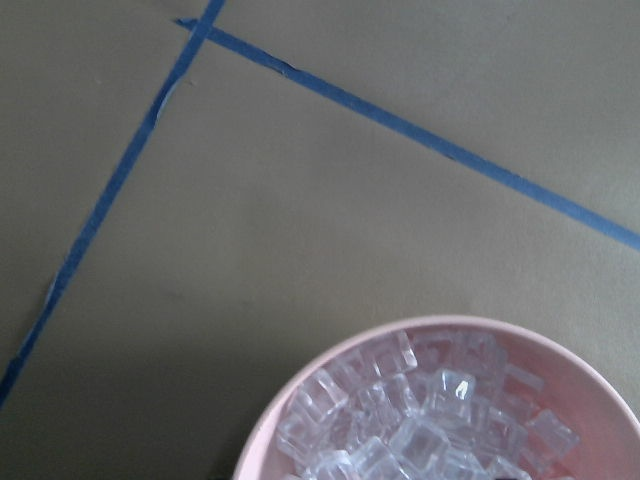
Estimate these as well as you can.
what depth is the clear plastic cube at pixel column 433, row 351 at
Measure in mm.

251

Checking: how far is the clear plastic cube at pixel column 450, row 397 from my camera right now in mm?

244

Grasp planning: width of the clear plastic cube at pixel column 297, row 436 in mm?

22

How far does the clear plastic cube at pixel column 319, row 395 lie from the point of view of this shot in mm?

246

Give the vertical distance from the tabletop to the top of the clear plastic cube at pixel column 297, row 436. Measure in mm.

61

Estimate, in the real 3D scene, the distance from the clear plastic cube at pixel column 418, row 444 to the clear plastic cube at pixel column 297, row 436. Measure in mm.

65

